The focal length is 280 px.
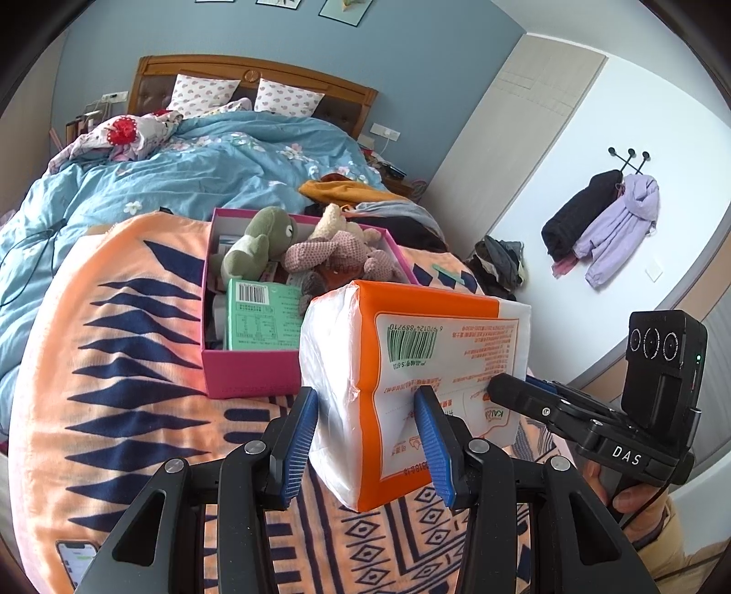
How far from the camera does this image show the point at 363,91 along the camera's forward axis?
5.041 feet

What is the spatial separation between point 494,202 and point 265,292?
6.503 feet

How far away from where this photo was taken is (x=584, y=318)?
1237 millimetres

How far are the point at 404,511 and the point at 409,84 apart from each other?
2440 millimetres

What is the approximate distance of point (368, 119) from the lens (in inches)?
69.29

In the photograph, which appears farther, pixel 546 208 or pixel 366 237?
pixel 546 208

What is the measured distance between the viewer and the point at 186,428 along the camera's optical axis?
25.3 centimetres

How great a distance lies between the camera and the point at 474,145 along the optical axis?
72.69 inches

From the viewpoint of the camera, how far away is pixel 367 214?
86.4 centimetres

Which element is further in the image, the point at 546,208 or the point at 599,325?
the point at 546,208

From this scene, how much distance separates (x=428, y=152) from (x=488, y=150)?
1.834 feet

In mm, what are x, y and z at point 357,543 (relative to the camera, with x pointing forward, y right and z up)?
(250, -11, -254)

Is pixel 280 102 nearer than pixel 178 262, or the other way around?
pixel 178 262

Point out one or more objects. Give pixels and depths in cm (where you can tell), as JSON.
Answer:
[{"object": "green plush frog", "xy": [256, 246], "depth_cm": 29.1}, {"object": "tissue pack", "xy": [437, 365], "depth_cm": 12.4}, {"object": "pink knitted plush", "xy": [338, 252], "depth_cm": 35.9}, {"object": "phone", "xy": [76, 559]}, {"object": "patterned orange blanket", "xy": [114, 365]}, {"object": "pink box", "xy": [247, 371], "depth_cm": 26.0}]

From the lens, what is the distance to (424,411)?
0.326ft

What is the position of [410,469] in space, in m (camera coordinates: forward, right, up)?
(0.112, 0.019, -0.065)

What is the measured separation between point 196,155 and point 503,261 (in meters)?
1.625

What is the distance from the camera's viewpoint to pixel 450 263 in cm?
74.8
